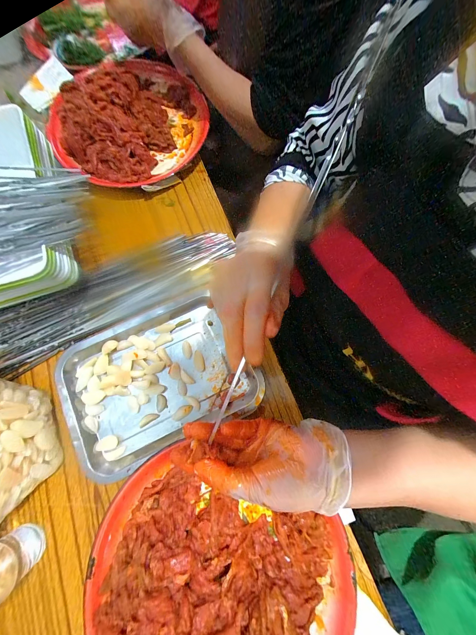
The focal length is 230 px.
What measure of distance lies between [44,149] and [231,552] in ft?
1.926

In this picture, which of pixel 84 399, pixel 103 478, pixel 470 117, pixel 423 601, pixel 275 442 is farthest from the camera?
pixel 423 601

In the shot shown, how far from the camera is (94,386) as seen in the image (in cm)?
31.5

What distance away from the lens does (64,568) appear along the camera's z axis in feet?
0.926

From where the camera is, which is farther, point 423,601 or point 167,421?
point 423,601

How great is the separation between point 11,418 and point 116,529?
180 millimetres

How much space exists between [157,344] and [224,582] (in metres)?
0.275

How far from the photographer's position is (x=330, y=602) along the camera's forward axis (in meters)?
0.260

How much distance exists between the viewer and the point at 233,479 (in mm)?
189

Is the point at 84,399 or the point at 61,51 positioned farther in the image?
the point at 61,51

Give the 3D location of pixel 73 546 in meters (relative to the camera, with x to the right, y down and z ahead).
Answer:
(-0.205, 0.286, 0.286)

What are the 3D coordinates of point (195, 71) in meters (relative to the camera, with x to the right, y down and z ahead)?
(-0.078, -0.449, 0.419)

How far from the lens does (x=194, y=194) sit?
423mm

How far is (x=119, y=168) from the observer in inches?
15.67

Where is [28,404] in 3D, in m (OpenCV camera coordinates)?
(-0.264, 0.110, 0.289)

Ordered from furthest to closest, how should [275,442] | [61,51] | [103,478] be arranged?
1. [61,51]
2. [103,478]
3. [275,442]

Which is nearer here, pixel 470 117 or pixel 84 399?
pixel 470 117

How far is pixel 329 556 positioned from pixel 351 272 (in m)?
0.328

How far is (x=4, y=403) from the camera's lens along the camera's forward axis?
27.1cm

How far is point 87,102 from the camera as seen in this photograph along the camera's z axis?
1.199ft

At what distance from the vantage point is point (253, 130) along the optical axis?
0.388 m

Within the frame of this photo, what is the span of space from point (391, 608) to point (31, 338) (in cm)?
68.5

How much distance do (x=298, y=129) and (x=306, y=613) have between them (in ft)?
1.884
